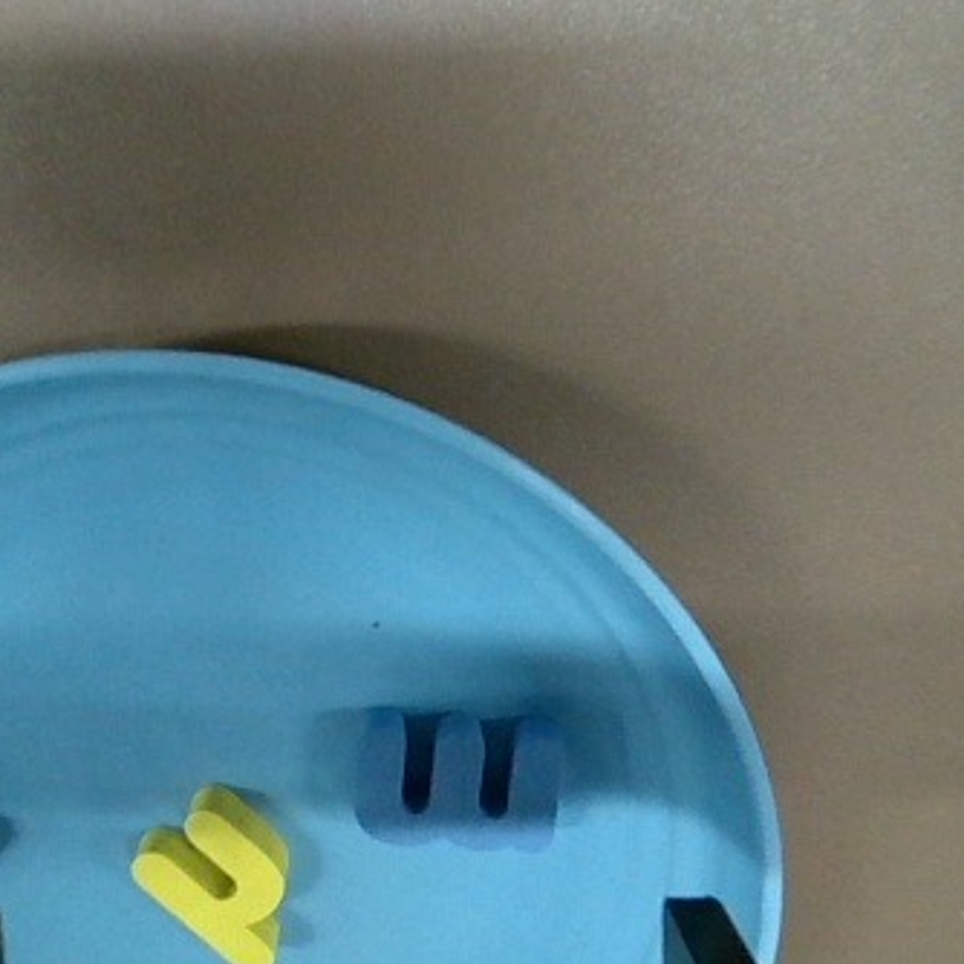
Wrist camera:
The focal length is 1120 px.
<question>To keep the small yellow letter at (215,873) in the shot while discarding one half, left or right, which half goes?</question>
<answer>right</answer>
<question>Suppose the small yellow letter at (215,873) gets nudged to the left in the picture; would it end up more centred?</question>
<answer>no</answer>
